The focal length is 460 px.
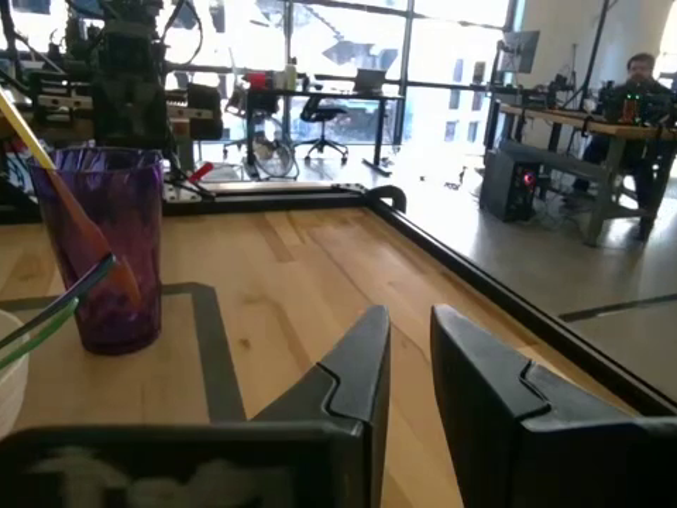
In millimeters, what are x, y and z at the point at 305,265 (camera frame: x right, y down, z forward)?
(-40, 15, 576)

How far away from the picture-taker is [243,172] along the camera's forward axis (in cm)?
373.1

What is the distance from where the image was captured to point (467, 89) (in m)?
4.781

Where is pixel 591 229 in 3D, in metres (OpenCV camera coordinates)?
(1.808, -0.176, 3.134)

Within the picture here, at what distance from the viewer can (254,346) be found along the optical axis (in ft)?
1.359

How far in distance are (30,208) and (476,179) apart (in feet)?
13.560

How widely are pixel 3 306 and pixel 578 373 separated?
53.4 cm

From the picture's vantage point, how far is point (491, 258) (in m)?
2.790

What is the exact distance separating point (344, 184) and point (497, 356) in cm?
80.5

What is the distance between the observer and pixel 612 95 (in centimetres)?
315.5

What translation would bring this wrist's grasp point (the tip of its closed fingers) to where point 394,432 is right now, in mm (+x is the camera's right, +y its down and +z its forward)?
(20, 109, 218)

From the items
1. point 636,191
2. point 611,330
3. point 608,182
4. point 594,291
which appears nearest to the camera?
point 611,330

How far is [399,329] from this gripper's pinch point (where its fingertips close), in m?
0.350

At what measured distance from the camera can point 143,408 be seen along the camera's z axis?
338 millimetres

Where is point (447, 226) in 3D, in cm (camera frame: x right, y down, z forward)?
(79.3, -19.9, 327.4)

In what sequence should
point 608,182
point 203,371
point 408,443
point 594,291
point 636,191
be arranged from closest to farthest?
point 408,443
point 203,371
point 594,291
point 608,182
point 636,191

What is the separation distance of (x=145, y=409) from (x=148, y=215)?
143 millimetres

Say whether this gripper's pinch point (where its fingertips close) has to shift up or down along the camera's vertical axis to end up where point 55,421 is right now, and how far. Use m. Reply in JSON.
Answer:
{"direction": "down", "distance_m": 0.094}

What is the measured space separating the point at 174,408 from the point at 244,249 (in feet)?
0.976

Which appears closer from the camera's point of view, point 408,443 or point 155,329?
point 408,443

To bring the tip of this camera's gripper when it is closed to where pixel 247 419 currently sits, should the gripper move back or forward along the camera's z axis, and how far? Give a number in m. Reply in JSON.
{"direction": "forward", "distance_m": 0.223}

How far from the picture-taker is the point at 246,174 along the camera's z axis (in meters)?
3.727

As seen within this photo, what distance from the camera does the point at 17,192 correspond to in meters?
0.638

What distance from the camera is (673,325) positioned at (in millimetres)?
2159

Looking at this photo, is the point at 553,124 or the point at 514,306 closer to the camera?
the point at 514,306

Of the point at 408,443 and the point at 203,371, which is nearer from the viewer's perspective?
the point at 408,443

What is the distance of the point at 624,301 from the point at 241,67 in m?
3.844
